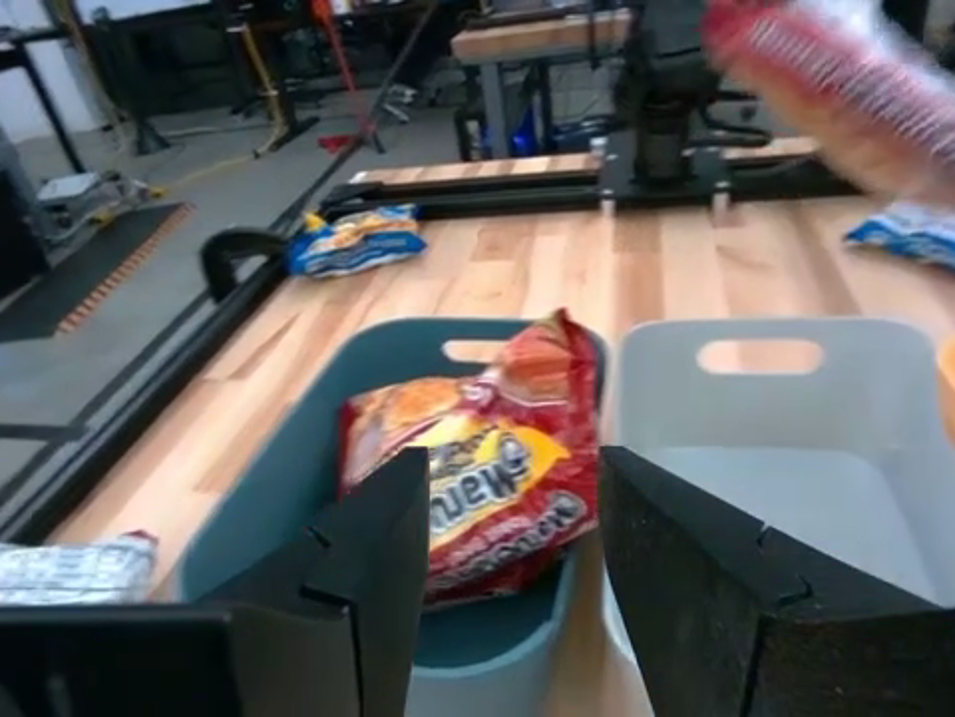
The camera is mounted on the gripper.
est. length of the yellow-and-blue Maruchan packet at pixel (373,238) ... 0.131 m
